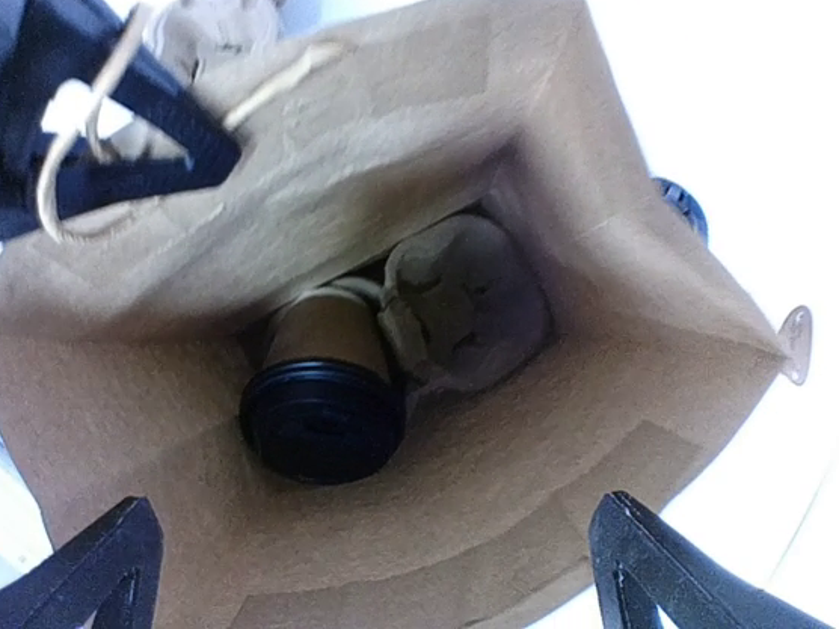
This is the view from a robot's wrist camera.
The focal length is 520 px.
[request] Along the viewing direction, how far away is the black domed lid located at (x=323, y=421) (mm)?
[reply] 253 millimeters
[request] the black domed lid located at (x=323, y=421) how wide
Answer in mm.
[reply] 86 millimeters
